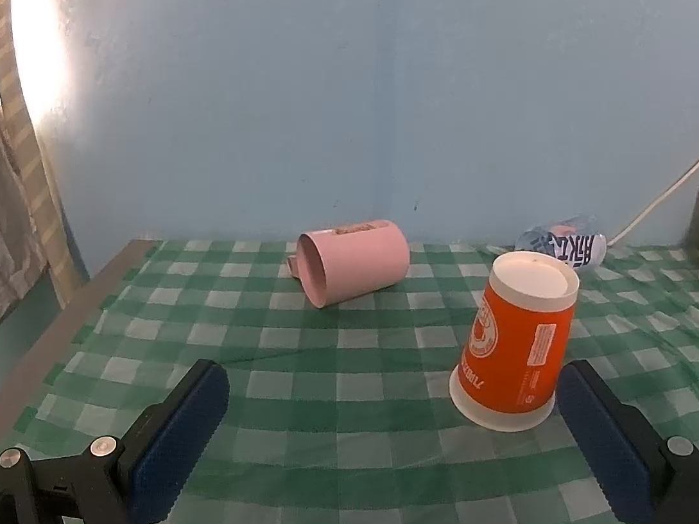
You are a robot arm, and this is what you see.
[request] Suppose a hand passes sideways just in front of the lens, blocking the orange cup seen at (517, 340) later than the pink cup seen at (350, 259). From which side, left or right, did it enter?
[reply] Left
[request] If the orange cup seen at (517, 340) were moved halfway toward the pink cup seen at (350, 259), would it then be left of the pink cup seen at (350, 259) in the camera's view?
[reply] No
